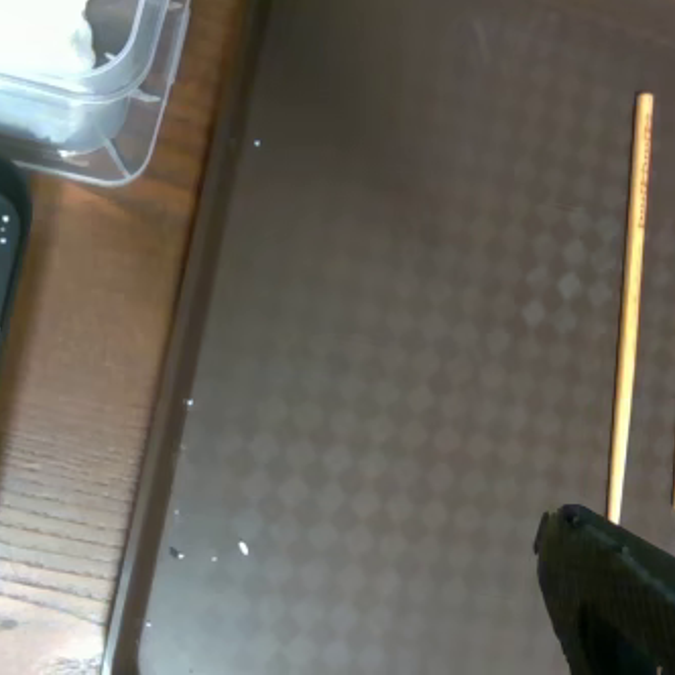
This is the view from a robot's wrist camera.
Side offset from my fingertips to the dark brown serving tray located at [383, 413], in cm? Right: 5.9 cm
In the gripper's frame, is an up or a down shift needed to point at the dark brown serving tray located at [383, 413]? Down
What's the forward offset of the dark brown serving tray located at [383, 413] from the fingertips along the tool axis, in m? 0.192 m
